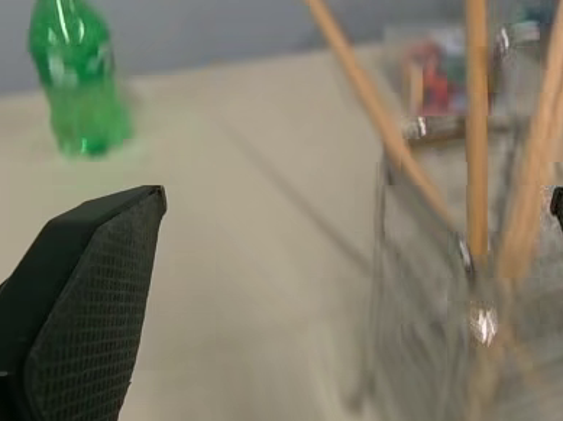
1. depth of the surface at (62,154)
48.4 cm.
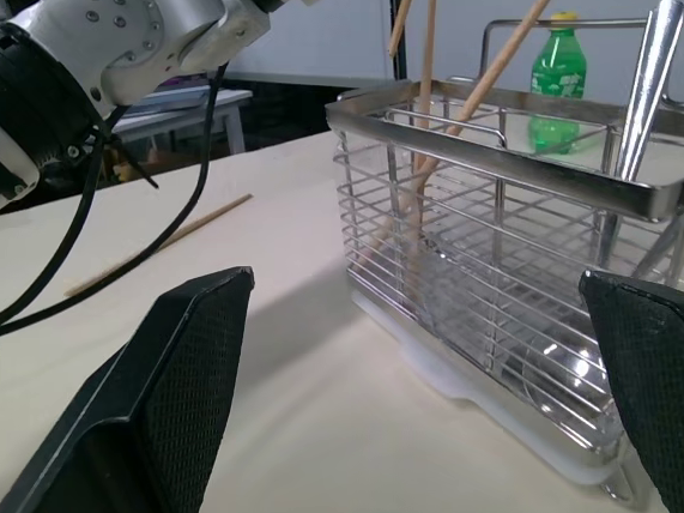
2. depth of the surface at (46,5)
20.6 cm.
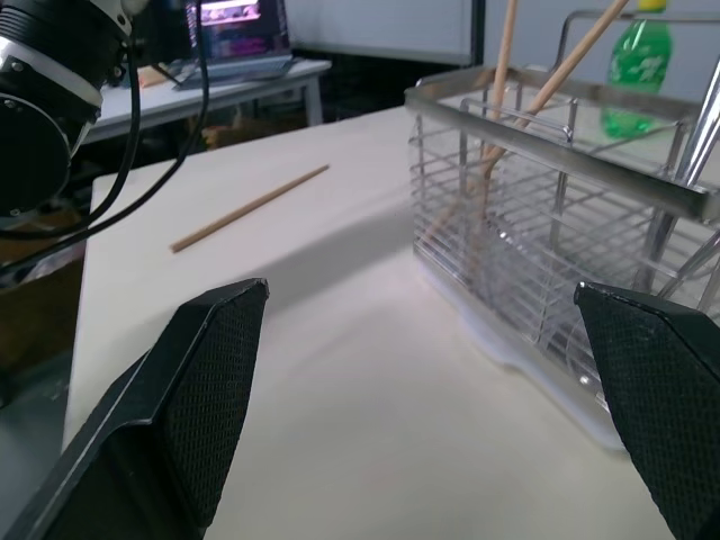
3. depth of the surface at (602,321)
9.0 cm.
